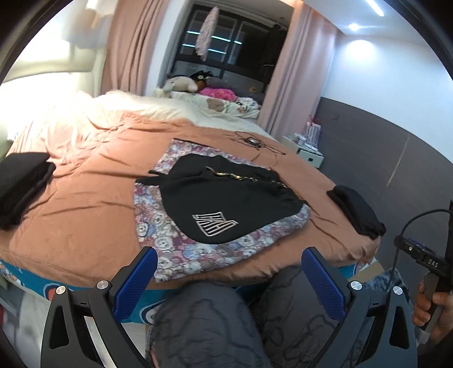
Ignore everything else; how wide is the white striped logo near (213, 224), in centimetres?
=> 8.1 centimetres.
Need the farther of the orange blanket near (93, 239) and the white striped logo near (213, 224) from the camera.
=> The white striped logo.
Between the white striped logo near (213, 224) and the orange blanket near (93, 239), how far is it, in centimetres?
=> 25.2 centimetres.
